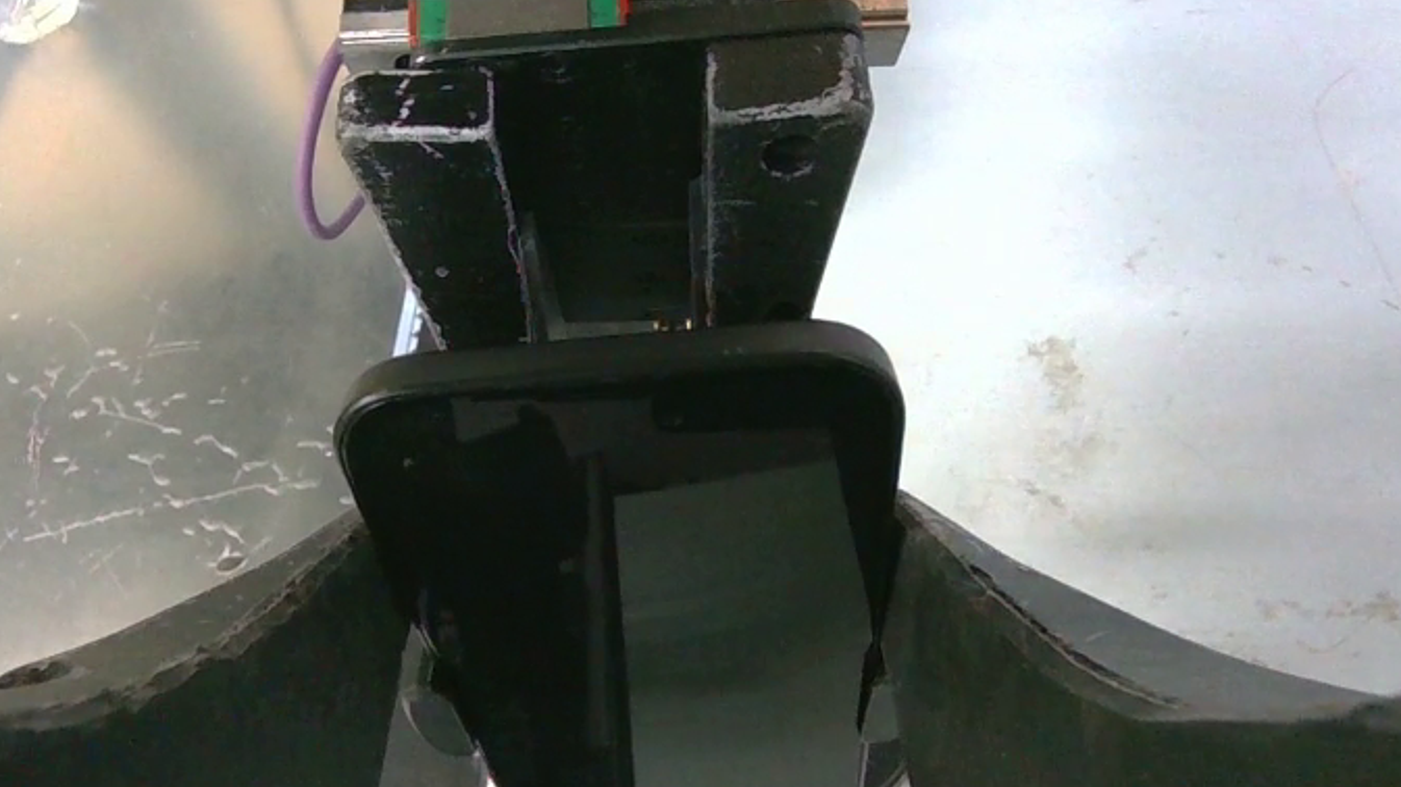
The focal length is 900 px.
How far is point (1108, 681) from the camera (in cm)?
7.4
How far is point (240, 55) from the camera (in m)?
0.55
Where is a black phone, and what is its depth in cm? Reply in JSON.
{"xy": [627, 490], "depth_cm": 11.8}
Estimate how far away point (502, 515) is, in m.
0.12
